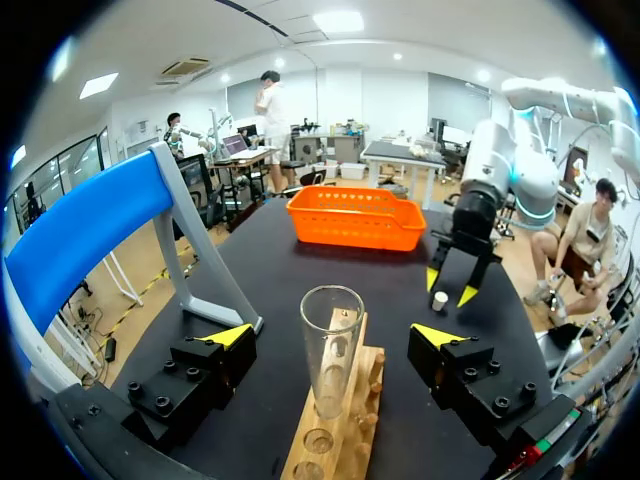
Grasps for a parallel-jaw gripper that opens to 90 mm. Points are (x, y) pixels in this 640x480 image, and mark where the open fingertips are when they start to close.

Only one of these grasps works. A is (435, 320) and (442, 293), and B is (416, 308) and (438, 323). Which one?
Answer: A

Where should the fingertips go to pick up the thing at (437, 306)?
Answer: [[426, 305], [447, 303]]

